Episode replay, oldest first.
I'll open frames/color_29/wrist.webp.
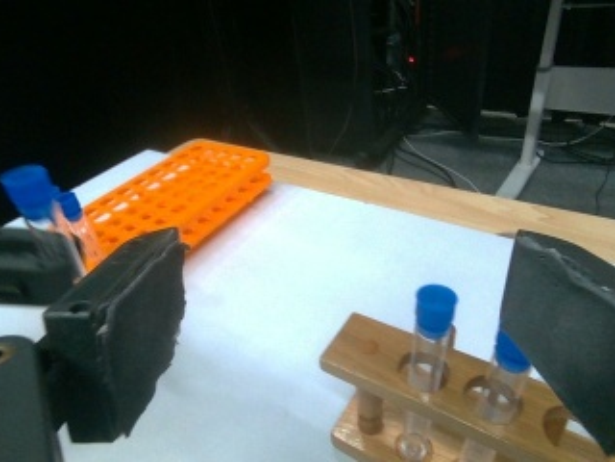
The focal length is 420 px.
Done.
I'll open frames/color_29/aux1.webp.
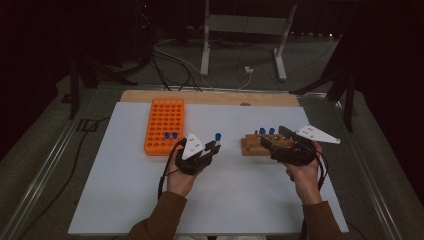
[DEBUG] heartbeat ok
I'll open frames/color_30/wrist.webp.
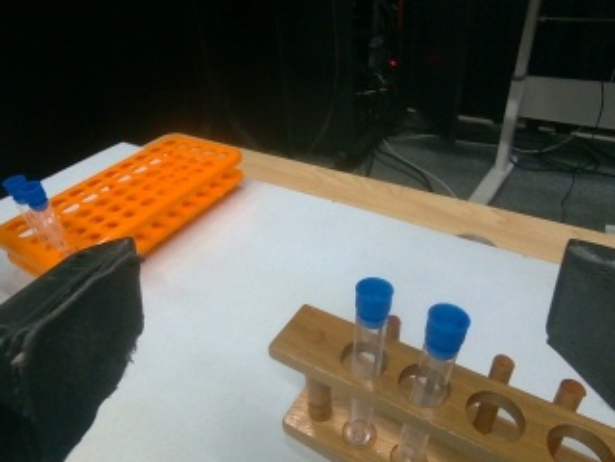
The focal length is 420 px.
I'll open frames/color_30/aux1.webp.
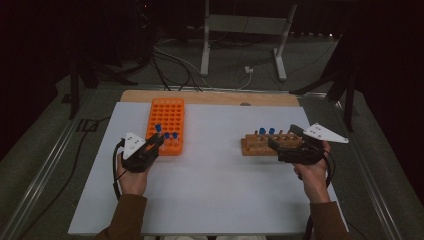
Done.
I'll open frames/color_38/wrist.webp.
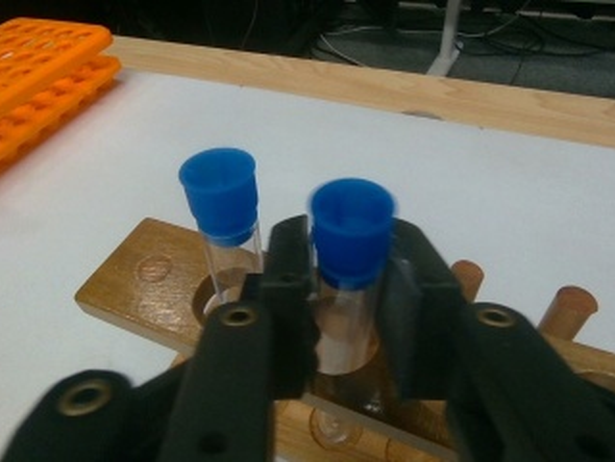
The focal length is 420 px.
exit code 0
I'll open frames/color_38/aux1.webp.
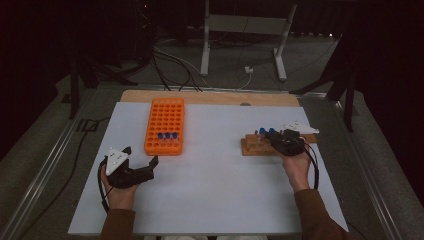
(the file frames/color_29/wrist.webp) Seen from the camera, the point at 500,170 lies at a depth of 1.69 m.
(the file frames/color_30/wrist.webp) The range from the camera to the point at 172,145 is 0.53 m.
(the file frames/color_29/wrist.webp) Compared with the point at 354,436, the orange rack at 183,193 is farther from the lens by 0.20 m.
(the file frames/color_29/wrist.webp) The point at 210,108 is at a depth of 1.63 m.
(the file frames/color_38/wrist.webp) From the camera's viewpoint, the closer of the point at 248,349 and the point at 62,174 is the point at 248,349.
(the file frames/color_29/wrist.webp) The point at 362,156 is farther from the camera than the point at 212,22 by 0.31 m.
